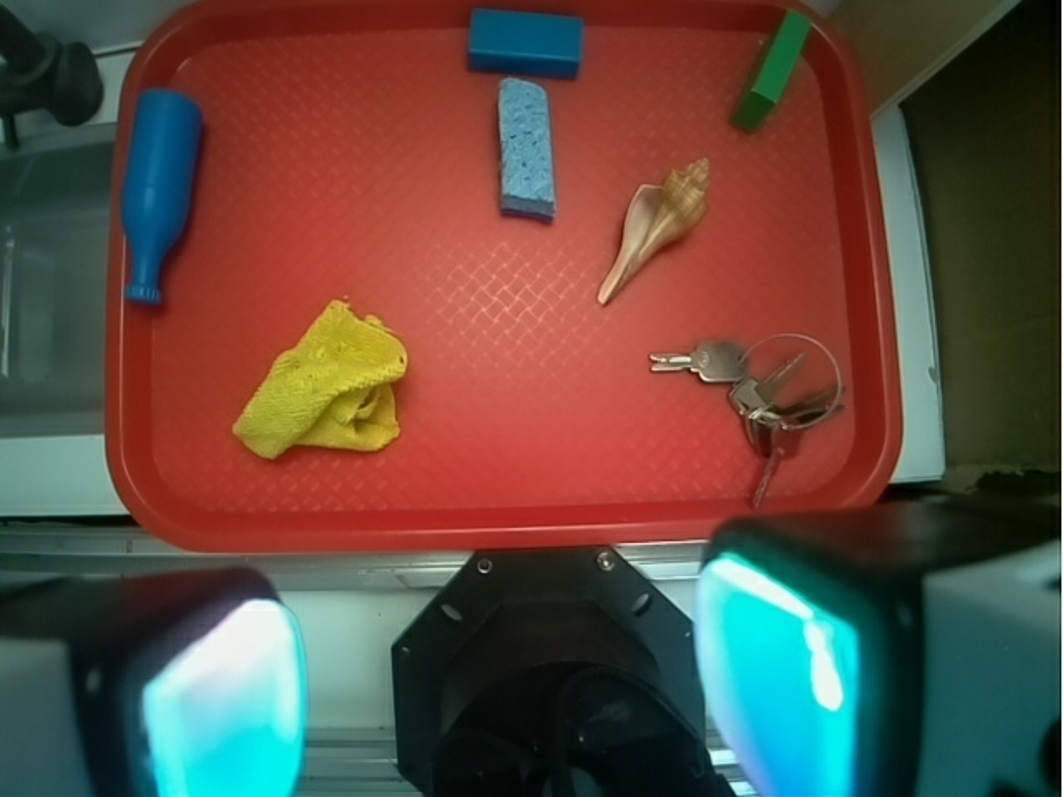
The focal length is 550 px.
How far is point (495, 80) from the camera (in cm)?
27.4
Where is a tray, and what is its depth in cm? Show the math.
Pixel: (497, 382)
Endpoints: (108, 276), (889, 276)
Apparent span = 889 - 108 = 781 px
Physical span ~ 37.7 cm
Depth = focal length * physical span / apparent span = 550 * 37.7 / 781 = 26.5 cm
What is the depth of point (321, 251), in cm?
26.7
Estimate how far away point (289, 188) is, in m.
0.27
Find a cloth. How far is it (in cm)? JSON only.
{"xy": [323, 386], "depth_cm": 21.6}
